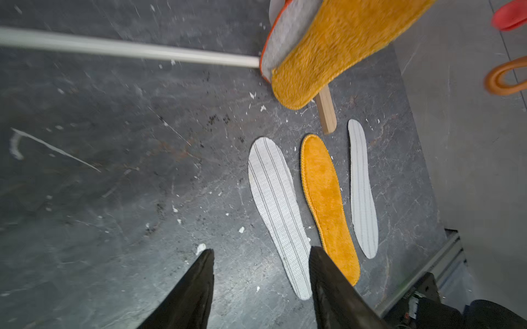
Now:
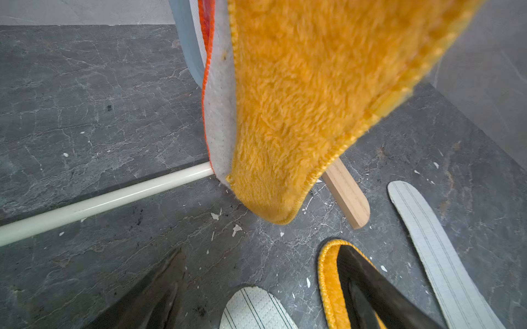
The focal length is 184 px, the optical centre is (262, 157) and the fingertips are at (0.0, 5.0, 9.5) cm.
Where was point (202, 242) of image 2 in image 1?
[243, 107]
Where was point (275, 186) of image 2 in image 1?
[308, 78]
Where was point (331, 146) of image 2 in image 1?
[351, 60]
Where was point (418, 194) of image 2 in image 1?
[362, 131]
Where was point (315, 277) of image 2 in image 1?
[299, 147]
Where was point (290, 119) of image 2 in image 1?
[339, 41]
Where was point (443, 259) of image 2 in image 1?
[360, 164]
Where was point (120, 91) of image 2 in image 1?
out of view
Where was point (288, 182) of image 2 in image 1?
[320, 76]
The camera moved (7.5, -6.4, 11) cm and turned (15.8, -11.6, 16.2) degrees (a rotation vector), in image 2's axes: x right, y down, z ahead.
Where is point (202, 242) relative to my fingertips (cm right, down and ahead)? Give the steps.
In image 1: (243, 107)
Lens distortion: small, but non-square pixels can throw off triangulation
Depth: about 16.7 cm
Right of the camera: about -5.5 cm
Down from the camera: about 7.3 cm
From the fingertips = (right, down, depth) - fingertips = (-5.5, 7.3, 16.7) - (0.0, 5.0, 9.5) = (-5.5, 2.3, 7.2) cm
Is that point where the fingertips would close? no
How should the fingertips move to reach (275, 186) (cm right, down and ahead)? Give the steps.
In image 1: (308, 78)
Lens distortion: small, but non-square pixels can throw off triangulation
Depth: about 11.7 cm
Right of the camera = (x - centre x) * depth / focal length = (275 - 262) * 11.7 / 184 = 0.8 cm
Down from the camera = (y - centre y) * depth / focal length = (186 - 157) * 11.7 / 184 = 1.8 cm
From the fingertips = (right, down, depth) - fingertips = (0.8, 1.8, 11.7) - (0.0, 5.0, 9.5) = (0.8, -3.2, 2.2) cm
Is that point where the fingertips would close? no
